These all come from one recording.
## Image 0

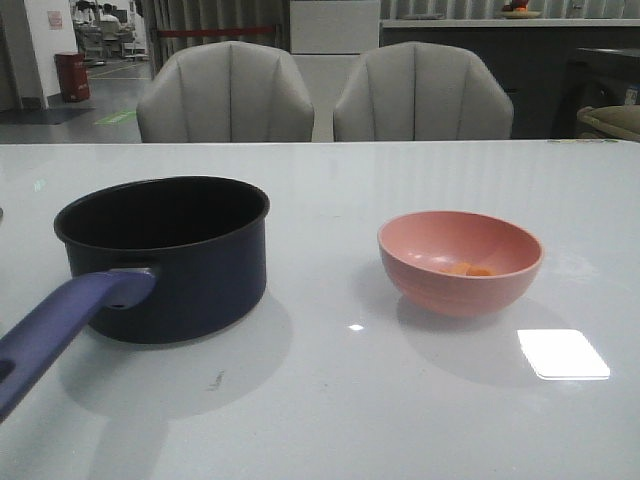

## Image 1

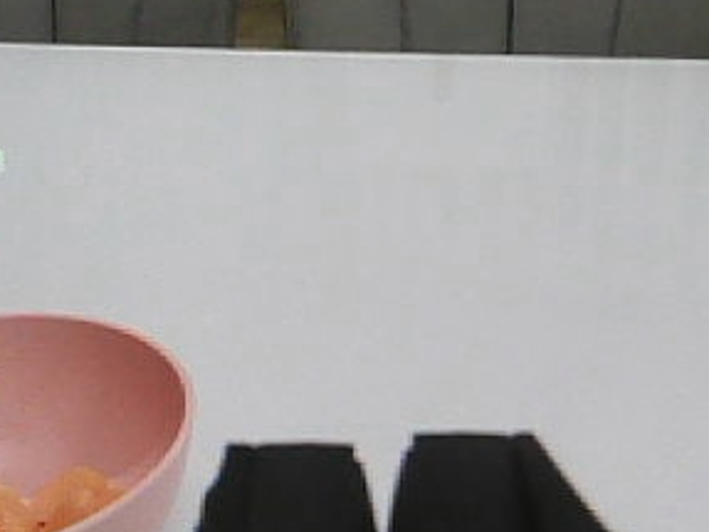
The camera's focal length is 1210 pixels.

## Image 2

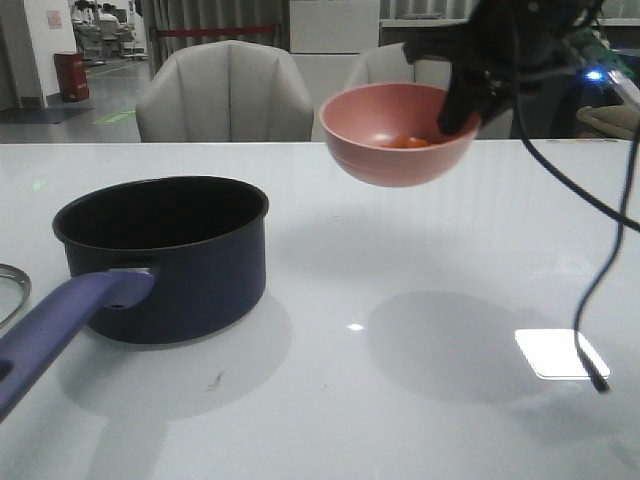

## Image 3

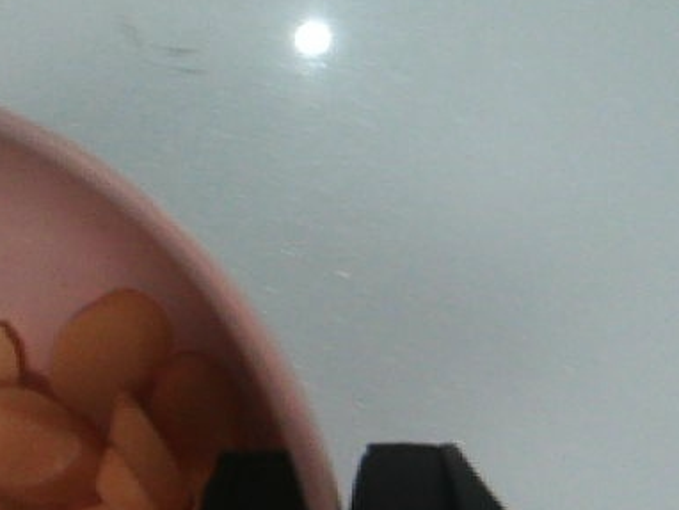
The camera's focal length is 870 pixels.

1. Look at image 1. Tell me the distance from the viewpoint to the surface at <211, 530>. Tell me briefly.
Measured from the camera, the surface at <211, 530> is 4.0 inches away.
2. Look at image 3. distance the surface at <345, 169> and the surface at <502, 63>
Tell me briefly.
The distance of the surface at <345, 169> from the surface at <502, 63> is about 2.5 inches.
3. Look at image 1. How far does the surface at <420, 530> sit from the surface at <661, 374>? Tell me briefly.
Between the surface at <661, 374> and the surface at <420, 530>, the distance is 16.7 inches.
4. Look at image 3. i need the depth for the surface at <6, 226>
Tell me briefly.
The z-distance from the camera to the surface at <6, 226> is 5.3 inches.
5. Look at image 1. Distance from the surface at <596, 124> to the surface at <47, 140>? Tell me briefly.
The distance of the surface at <47, 140> from the surface at <596, 124> is about 13.7 inches.
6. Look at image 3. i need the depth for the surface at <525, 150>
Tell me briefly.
The surface at <525, 150> lies at roughly 11.1 inches from the camera.
